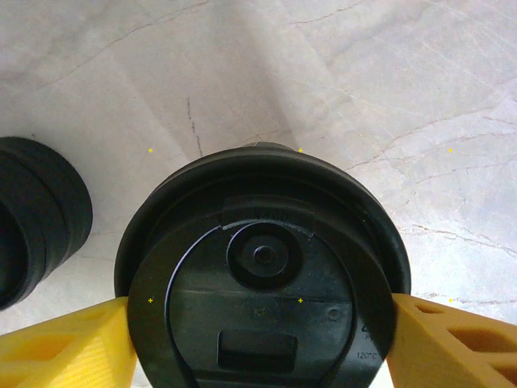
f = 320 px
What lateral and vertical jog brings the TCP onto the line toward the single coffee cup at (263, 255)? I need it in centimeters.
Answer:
Adjust 0.1 cm right and 2.5 cm up.
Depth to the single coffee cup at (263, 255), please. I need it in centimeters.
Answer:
Close to 7.7 cm.
